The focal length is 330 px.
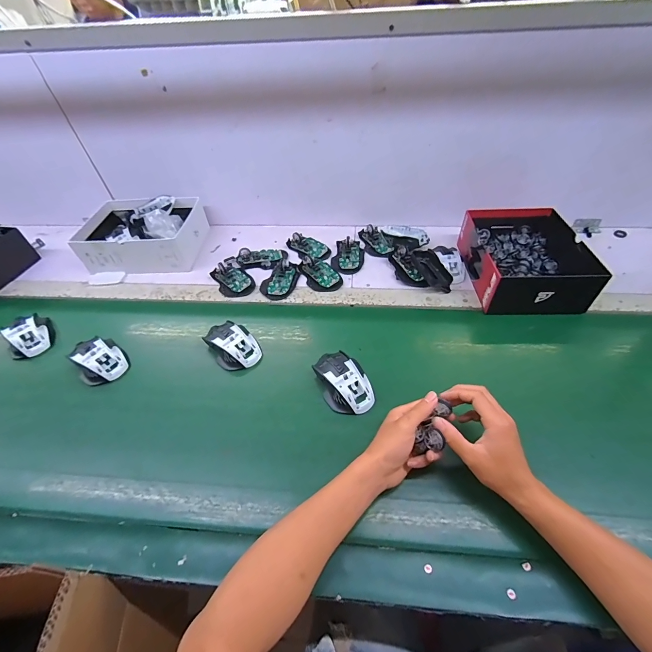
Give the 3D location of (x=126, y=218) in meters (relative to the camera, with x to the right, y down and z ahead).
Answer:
(-0.478, -0.257, 0.790)

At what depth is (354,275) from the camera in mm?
716

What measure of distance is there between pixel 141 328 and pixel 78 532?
0.337m

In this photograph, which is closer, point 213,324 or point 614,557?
point 614,557

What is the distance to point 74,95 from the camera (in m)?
0.693

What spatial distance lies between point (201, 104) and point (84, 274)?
467 millimetres

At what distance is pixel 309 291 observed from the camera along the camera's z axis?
68.6 cm

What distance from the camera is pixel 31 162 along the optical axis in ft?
3.302

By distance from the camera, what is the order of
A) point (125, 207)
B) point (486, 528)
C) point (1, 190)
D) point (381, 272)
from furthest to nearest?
point (1, 190) > point (125, 207) > point (381, 272) > point (486, 528)

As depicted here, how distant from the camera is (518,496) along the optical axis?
13.83 inches

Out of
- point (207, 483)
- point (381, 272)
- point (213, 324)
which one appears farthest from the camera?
point (381, 272)

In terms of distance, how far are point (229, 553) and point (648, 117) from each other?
43.66 inches

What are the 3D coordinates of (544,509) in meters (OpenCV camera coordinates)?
(0.233, 0.196, 0.342)

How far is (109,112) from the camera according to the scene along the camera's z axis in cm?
72.2

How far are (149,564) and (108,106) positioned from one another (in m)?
0.865

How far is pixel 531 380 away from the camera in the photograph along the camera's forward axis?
21.93 inches

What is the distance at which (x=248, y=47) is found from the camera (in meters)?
0.621

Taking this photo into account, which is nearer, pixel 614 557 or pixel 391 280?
pixel 614 557

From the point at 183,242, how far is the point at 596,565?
2.770 feet

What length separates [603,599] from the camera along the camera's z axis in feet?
1.046

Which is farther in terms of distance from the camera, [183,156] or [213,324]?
[183,156]

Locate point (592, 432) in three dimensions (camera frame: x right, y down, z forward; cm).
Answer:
(42.1, 16.8, 50.6)

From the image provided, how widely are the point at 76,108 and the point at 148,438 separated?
727 mm
